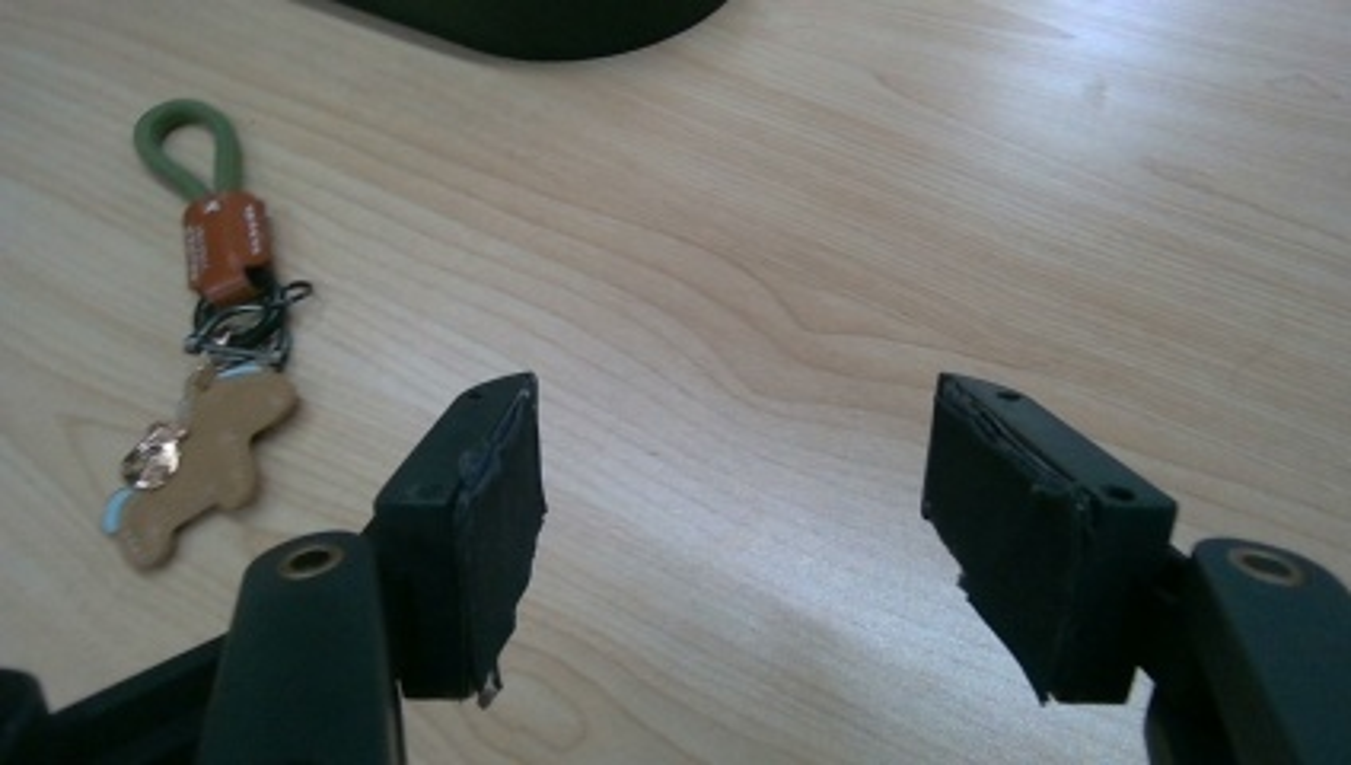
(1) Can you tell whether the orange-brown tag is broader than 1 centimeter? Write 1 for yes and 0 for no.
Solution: 1
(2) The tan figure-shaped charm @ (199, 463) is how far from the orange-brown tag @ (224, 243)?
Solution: 7.1 centimeters
